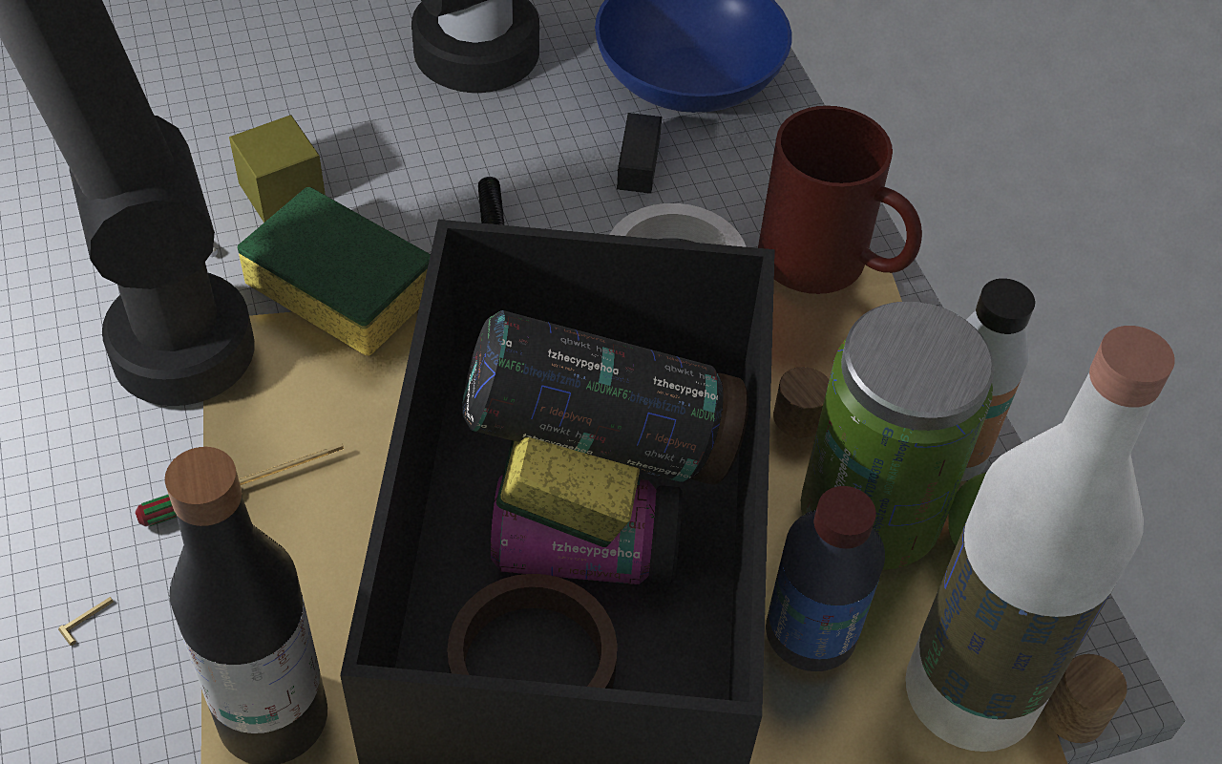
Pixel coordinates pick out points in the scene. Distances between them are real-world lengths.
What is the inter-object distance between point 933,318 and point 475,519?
294 mm

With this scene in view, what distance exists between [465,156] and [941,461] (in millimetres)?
459

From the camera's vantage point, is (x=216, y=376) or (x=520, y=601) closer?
(x=520, y=601)

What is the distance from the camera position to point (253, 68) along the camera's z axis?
1168mm

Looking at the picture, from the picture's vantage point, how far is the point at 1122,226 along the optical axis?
223.6 centimetres

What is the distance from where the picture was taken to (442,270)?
2.960 ft

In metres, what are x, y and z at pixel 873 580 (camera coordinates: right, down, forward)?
(0.138, 0.104, 0.806)

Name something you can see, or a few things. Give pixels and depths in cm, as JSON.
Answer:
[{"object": "bottle", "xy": [826, 582], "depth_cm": 80.0}]

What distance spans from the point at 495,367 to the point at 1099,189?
169.3 cm

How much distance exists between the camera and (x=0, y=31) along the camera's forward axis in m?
0.751

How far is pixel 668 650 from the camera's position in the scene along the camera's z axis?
0.872 meters

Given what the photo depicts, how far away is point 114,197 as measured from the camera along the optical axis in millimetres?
841

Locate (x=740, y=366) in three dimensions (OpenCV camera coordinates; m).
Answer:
(0.083, -0.010, 0.984)

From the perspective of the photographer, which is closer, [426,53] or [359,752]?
[359,752]

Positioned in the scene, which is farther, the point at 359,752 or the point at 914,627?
the point at 914,627

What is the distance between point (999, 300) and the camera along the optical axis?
0.852m

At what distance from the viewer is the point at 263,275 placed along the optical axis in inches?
39.61

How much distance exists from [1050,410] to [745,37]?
1.005 metres
